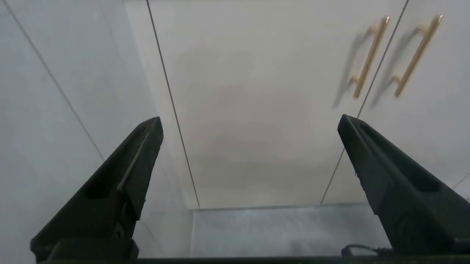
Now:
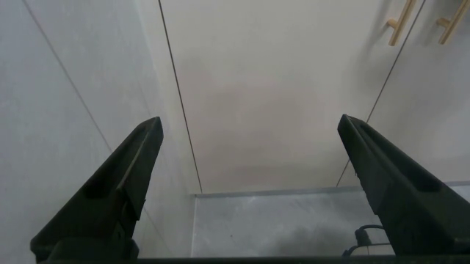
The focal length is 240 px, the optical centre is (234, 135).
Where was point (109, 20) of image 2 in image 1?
[123, 89]
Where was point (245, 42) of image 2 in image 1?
[233, 92]
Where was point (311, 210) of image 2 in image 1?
[299, 224]
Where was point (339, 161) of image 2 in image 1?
[322, 183]
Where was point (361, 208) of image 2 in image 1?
[345, 222]
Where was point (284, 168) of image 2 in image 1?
[273, 188]
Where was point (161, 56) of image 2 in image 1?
[164, 103]
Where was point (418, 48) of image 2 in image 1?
[381, 96]
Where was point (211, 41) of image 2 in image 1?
[205, 92]
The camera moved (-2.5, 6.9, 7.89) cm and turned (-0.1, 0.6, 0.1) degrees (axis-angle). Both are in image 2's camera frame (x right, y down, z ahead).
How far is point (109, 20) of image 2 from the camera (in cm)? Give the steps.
In image 1: (123, 89)
Lens distortion: small
Corrected for the turn = (123, 89) rotated by (0.1, -0.6, -0.1) degrees = (120, 89)
Shift in y = 89 - 20 = 69 px
Pixels from centre = 89 - 135 = -46 px
Depth = (focal length * move down - pixels from centre * move ahead) / shift = (240 * 6.9 - (-46) * 7.89) / 69 = (1656 - (-362.94)) / 69 = 2018.94 / 69 = 29.3 cm
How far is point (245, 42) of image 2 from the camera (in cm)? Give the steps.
In image 1: (233, 92)
Lens distortion: small
Corrected for the turn = (233, 92) rotated by (0.1, -0.6, -0.1) degrees = (230, 92)
Shift in y = 92 - 42 = 50 px
Pixels from centre = 92 - 135 = -43 px
Depth = (focal length * move down - pixels from centre * move ahead) / shift = (240 * 6.9 - (-43) * 7.89) / 50 = (1656 - (-339.27)) / 50 = 1995.27 / 50 = 39.9 cm
